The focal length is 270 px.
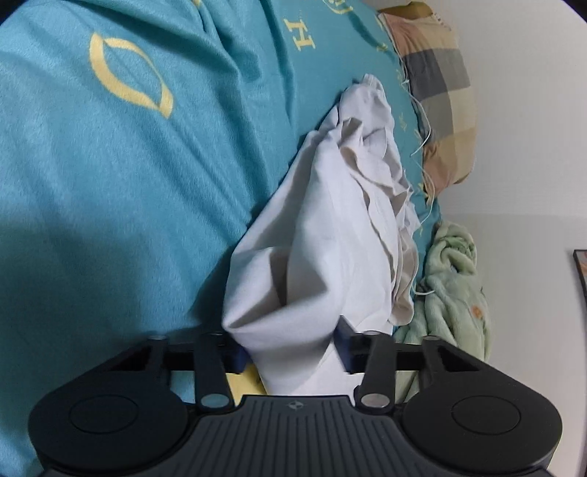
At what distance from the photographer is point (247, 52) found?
134 mm

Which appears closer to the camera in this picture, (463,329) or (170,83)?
(170,83)

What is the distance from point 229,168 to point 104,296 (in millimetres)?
95

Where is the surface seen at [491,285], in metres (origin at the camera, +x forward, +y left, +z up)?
(0.981, -0.855, -0.126)

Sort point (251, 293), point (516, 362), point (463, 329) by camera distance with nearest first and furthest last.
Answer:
point (251, 293)
point (463, 329)
point (516, 362)

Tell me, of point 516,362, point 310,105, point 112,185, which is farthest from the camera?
point 516,362

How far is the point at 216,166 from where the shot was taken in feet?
0.45

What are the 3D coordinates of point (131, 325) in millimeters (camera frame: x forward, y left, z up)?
(103, 72, -30)

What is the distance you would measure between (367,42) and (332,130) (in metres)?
0.34

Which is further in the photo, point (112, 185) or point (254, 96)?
point (254, 96)

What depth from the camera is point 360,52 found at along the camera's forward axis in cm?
34.5

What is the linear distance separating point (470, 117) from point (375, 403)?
3.986 ft

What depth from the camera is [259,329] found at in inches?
4.39

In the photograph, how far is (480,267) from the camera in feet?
3.50

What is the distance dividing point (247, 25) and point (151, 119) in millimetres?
97

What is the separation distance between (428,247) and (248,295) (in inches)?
33.67

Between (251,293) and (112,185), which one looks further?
(251,293)

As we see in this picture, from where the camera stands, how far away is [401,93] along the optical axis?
58.9 centimetres

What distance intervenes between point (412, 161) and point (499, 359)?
776 millimetres

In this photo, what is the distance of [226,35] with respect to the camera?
0.401 feet

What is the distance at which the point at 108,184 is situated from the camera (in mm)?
91

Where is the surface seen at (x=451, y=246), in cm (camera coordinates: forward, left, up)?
(86.9, -55.2, 3.5)

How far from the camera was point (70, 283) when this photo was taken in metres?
0.08
